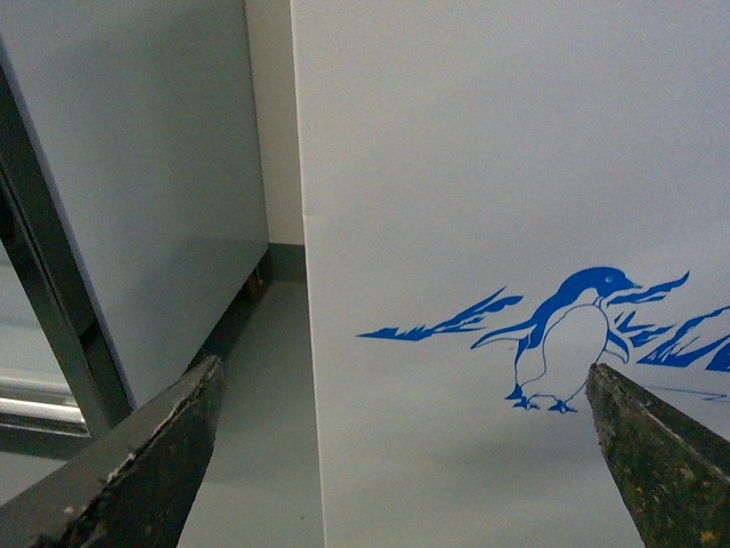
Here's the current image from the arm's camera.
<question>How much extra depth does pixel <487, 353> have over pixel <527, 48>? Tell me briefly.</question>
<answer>By about 10.1 cm.</answer>
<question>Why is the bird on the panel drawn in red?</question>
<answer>It isn't red; it's drawn in blue.</answer>
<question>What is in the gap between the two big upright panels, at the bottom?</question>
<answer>Bare grey floor.</answer>
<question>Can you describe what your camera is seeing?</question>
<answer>Between my two dark, speckled gripper fingers I see a large white panel with a blue picture of a penguin and icy shapes, and to its left a narrow gap and a grey cabinet-like unit with a dark frame.</answer>
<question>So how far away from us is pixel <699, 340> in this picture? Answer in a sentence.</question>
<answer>It's roughly 28.7 cm from the lens.</answer>
